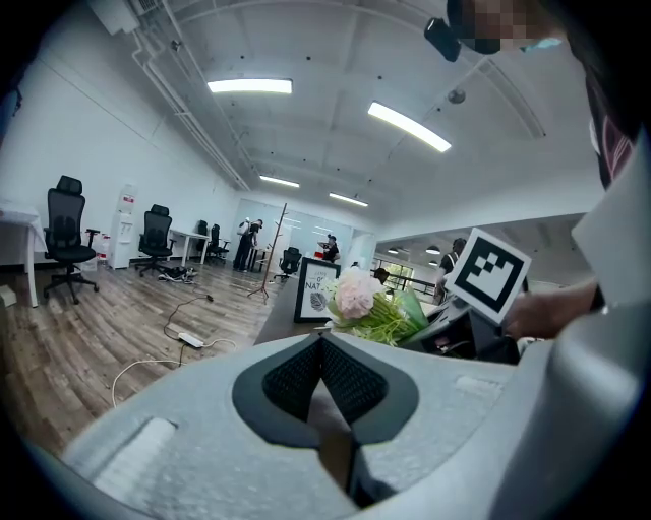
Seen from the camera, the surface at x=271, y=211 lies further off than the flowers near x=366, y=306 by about 5.03 m.
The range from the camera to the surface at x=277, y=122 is 2.86 m.
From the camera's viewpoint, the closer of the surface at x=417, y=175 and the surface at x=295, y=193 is the surface at x=417, y=175.
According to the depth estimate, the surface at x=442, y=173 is 2.77 m from the camera.
